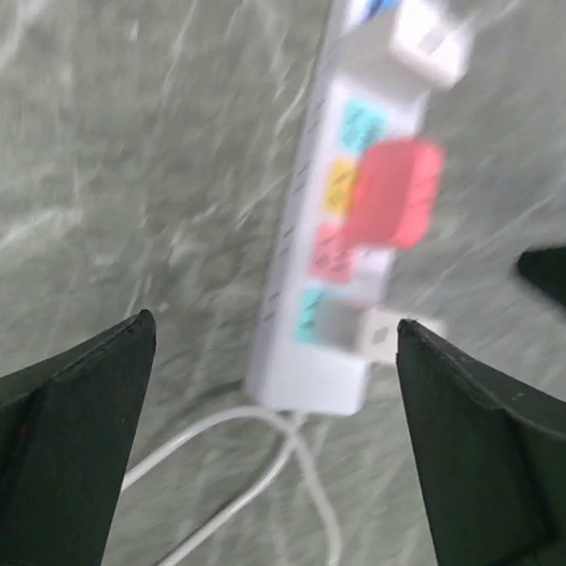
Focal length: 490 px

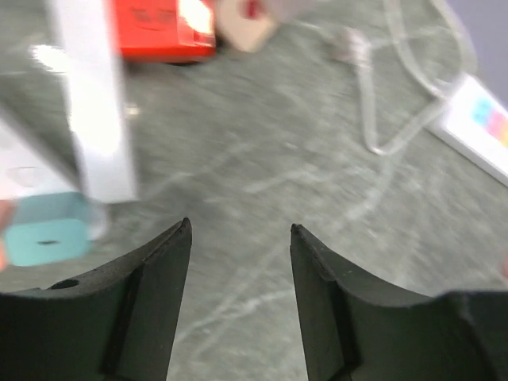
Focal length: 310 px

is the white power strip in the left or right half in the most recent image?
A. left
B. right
B
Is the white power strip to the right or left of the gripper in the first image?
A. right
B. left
A
